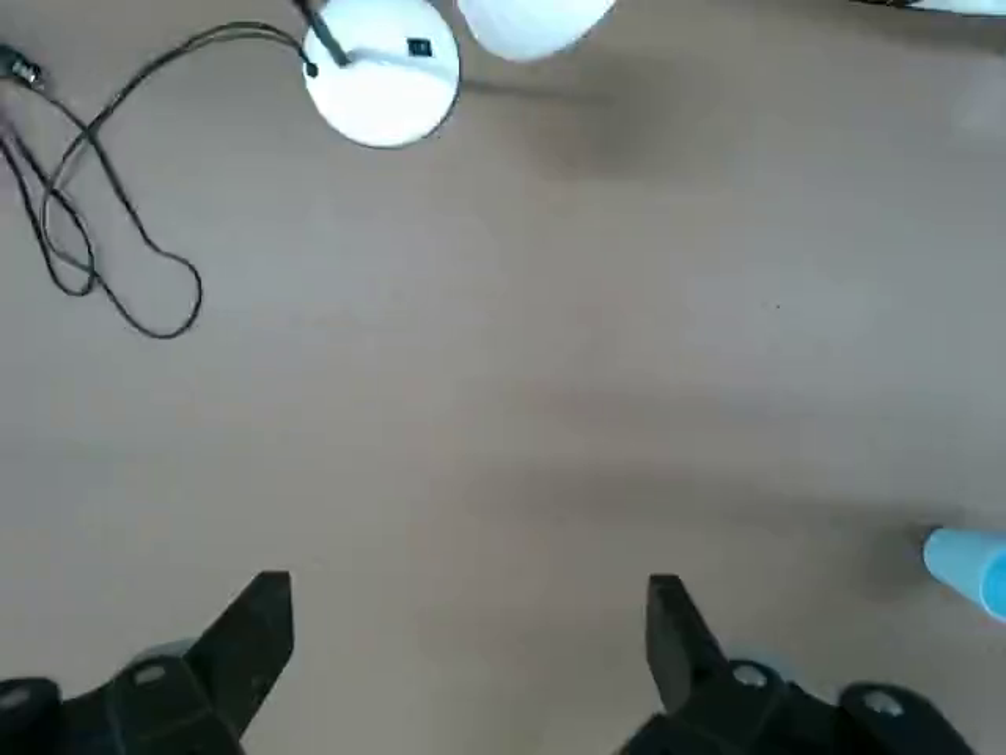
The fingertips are 43.5 centimeters off the table.
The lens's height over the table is 58.6 centimeters.
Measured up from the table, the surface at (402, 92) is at 1.9 centimeters.
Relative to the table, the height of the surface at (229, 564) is 0.0 centimeters.
